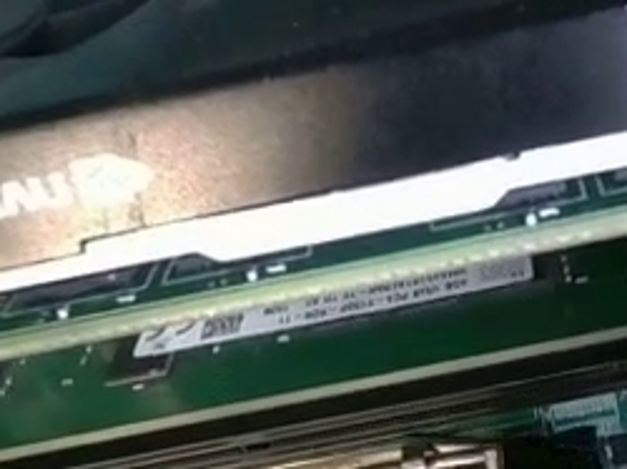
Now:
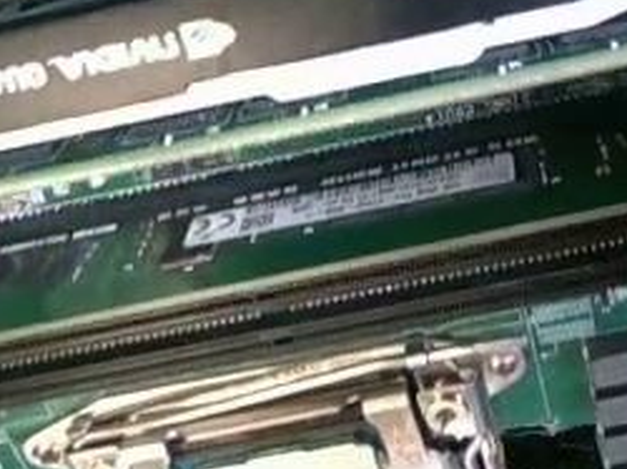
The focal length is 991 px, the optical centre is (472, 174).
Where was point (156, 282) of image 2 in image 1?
[101, 400]
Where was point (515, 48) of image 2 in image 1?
[550, 188]
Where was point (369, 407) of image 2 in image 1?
out of view
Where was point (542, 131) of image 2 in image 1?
hidden
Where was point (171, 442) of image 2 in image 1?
out of view
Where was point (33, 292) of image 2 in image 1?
out of view
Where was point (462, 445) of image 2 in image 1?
out of view
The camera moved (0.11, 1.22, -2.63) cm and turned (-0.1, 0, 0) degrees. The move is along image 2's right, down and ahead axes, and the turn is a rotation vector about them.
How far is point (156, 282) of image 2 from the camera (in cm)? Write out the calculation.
Same point in image 1: (101, 400)
Lens distortion: small
With the camera's turn undone = (101, 400) rotated by (0.1, 0, 0) degrees = (101, 398)
Shift in y = 398 - 282 = 116 px
Pixels from centre = 398 - 174 = 224 px
Depth = (focal length × move down - pixels from centre × move ahead) / shift = (991 × 1.22 - 224 × (-2.63)) / 116 = (1209.02 - (-589.12)) / 116 = 1798.14 / 116 = 15.5 cm
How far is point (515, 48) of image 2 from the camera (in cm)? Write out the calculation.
Same point in image 1: (550, 188)
Lens distortion: small
With the camera's turn undone = (550, 188) rotated by (0.1, 0, 0) degrees = (550, 186)
Shift in y = 186 - 48 = 138 px
Pixels from centre = 186 - 174 = 12 px
Depth = (focal length × move down - pixels from centre × move ahead) / shift = (991 × 1.22 - 12 × (-2.63)) / 138 = (1209.02 - (-31.56)) / 138 = 1240.58 / 138 = 9.0 cm
